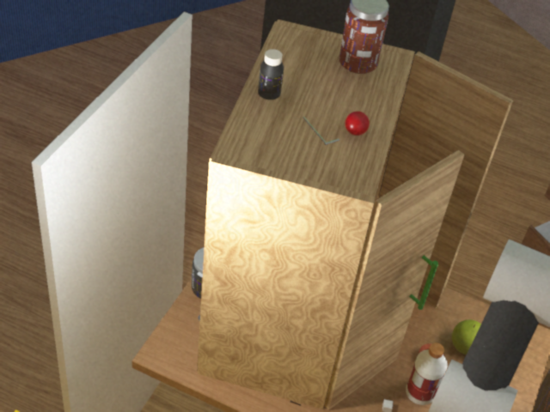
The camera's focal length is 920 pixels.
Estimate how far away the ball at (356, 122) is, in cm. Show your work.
Real size ≈ 4.1 cm
Opposite edges: (348, 131), (365, 114)
Size in pixels = √((365 - 348)² + (131 - 114)²) = 24 px
Distance = focal length · real size / size in pixels = 920 · 4.1 / 24 = 157.2 cm
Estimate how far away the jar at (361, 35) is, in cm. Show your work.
Real size ≈ 7.1 cm
Opposite edges: (344, 32), (382, 39)
Size in pixels = √((382 - 344)² + (39 - 32)²) = 39 px
Distance = focal length · real size / size in pixels = 920 · 7.1 / 39 = 167.5 cm
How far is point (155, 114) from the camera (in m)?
2.042
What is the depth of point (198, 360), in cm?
194.8
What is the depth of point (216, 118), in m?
3.766
